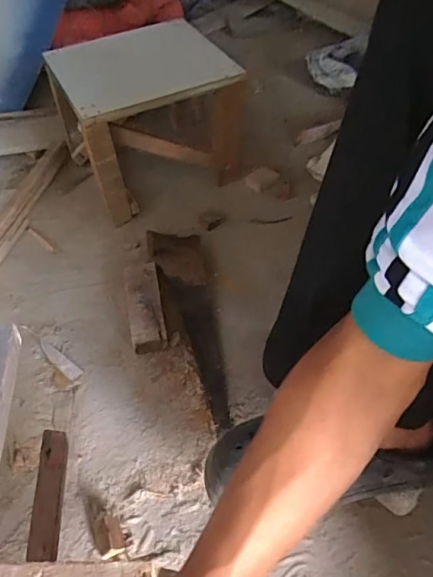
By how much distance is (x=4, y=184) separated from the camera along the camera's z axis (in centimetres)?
99.2

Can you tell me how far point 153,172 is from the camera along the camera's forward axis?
981 millimetres

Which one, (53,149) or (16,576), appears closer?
(16,576)

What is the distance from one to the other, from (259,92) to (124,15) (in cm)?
50.0

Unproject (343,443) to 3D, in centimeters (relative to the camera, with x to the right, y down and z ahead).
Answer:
(8.4, 10.5, 32.0)

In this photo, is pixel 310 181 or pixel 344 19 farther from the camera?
pixel 344 19

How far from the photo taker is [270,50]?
4.597 feet

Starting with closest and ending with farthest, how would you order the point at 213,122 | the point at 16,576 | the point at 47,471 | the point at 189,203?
the point at 16,576, the point at 47,471, the point at 189,203, the point at 213,122

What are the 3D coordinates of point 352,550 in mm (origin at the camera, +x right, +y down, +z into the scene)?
(158, 306, 540)

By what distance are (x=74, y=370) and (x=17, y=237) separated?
1.118 feet

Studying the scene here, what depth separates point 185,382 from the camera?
684mm

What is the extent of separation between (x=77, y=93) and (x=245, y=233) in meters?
0.526

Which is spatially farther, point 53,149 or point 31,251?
point 53,149

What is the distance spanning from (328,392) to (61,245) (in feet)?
2.216

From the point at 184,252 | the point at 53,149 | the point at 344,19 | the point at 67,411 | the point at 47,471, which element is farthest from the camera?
the point at 344,19

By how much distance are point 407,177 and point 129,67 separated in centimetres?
96.4

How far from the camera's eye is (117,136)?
0.818 meters

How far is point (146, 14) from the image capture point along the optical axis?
5.257ft

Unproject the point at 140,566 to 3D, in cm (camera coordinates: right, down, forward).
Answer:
(-4.7, 17.7, 27.6)

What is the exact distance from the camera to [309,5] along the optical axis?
1.412 m

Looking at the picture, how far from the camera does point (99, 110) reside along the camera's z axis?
2.538 feet

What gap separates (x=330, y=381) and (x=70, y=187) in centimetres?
83.6

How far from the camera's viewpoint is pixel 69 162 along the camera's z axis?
1021mm
